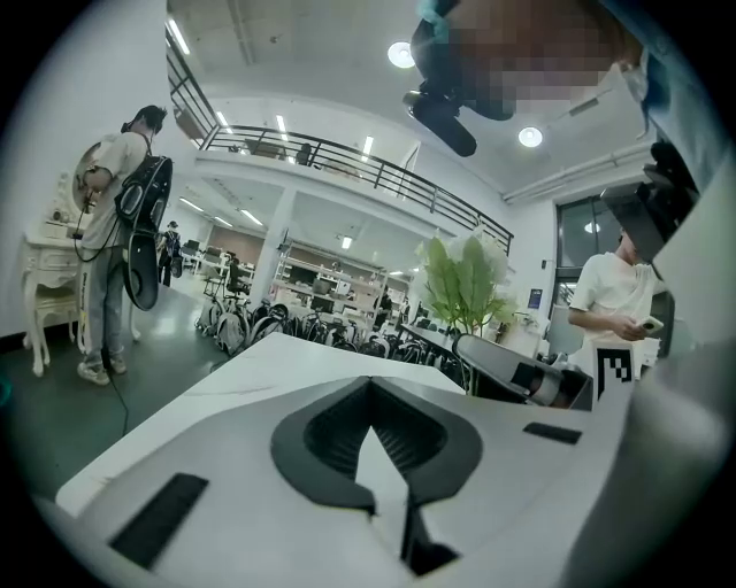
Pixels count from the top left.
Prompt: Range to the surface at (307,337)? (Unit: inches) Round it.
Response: Approximately 79 in.

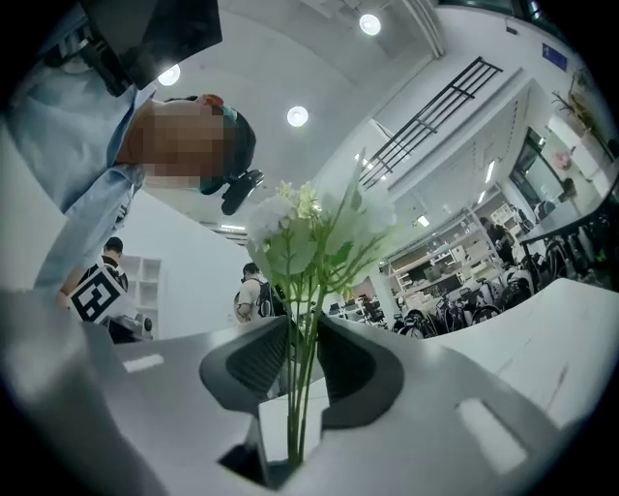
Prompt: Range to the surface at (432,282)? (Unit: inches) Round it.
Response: Approximately 75 in.

